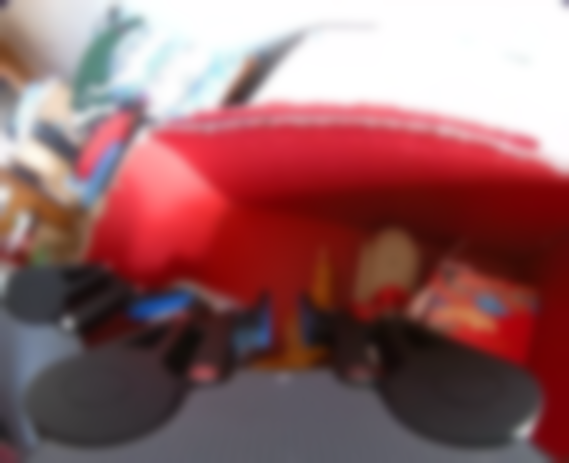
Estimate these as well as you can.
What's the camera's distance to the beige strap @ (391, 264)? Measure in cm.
17.1 cm

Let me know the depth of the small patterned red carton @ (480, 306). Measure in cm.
12.6 cm

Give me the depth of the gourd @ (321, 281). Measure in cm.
19.2 cm

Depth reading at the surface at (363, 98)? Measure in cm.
27.7 cm

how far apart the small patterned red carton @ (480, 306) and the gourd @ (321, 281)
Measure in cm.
11.5 cm

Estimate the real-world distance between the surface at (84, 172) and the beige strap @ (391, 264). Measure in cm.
59.7 cm

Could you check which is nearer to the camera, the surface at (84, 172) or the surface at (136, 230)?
The surface at (136, 230)

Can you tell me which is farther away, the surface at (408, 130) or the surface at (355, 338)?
The surface at (408, 130)

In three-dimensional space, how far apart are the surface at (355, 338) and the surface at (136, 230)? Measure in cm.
17.8 cm

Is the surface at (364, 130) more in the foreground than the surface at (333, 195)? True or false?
True

